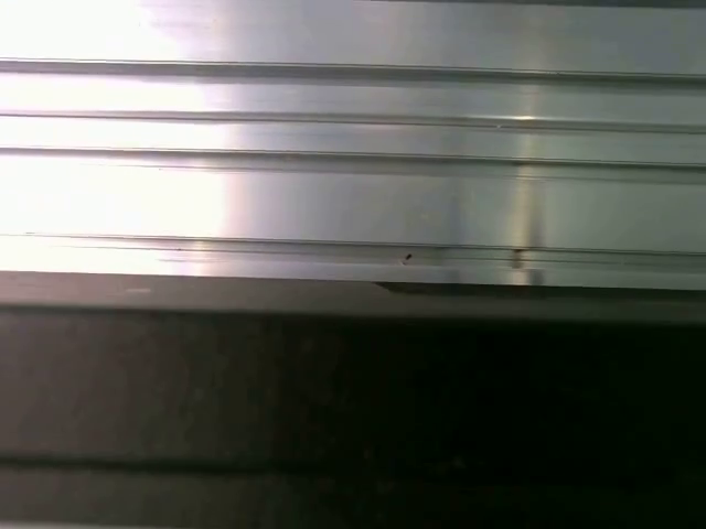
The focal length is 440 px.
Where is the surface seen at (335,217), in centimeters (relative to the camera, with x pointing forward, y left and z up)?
(20.3, 0.7, 2.5)

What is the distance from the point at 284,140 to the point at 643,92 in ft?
0.535

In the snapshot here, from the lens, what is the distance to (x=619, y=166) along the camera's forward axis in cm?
19.9

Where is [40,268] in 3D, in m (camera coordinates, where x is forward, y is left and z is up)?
(0.195, 0.141, 0.001)

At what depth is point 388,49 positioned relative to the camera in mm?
193

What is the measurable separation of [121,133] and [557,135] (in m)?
0.200

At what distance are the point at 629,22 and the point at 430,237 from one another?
0.424ft

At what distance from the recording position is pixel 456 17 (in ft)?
0.635

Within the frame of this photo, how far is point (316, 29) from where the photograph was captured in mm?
193

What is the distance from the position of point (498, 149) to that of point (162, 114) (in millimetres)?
155

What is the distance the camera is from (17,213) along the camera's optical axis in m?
0.200

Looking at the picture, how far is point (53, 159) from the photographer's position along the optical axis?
202mm

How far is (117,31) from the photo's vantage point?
19.2 cm

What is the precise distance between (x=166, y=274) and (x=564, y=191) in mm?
185

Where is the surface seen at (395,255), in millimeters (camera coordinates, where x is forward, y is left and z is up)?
(198, -20, 7)

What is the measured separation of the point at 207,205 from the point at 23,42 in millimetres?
106

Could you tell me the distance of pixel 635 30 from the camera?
191mm

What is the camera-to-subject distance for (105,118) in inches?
7.86
